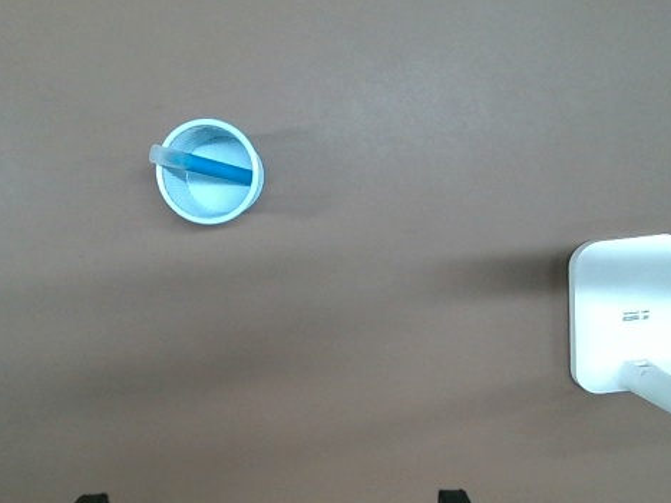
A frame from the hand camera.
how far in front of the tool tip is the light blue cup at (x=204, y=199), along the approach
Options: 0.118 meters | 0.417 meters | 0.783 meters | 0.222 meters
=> 0.417 meters
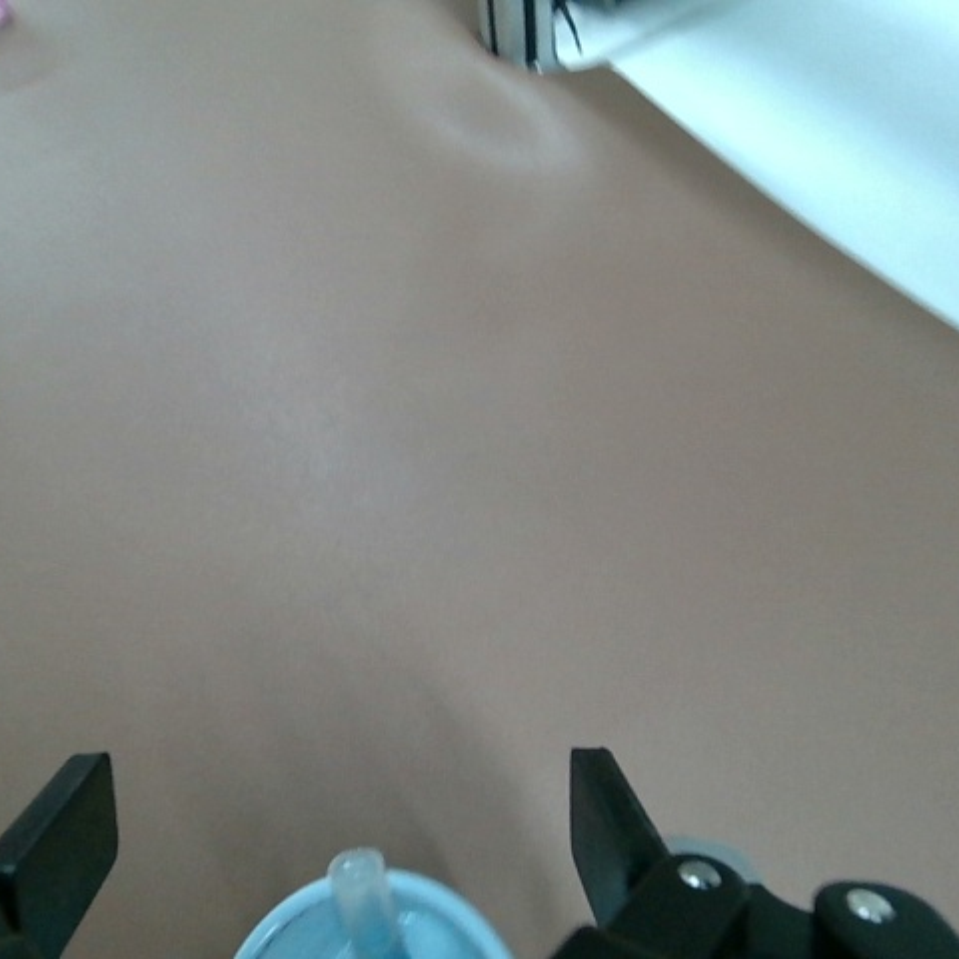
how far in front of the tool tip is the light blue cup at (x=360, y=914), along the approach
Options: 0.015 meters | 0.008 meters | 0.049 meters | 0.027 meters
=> 0.049 meters
